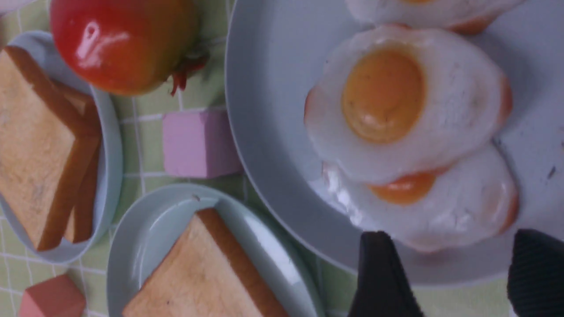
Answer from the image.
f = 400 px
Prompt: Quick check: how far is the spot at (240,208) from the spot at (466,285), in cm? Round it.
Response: 13

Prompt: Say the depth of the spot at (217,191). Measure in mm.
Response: 246

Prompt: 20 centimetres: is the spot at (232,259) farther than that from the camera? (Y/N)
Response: Y.

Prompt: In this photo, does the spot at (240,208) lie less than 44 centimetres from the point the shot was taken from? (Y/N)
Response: Y.

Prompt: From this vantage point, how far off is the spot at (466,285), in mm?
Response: 175

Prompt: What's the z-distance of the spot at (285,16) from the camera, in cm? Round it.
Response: 22

